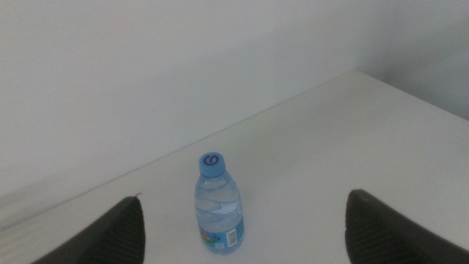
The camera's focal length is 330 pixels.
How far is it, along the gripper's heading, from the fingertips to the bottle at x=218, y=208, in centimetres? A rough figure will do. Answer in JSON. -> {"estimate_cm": 26}
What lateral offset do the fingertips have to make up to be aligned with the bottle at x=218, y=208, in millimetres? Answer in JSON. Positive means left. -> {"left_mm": 24}
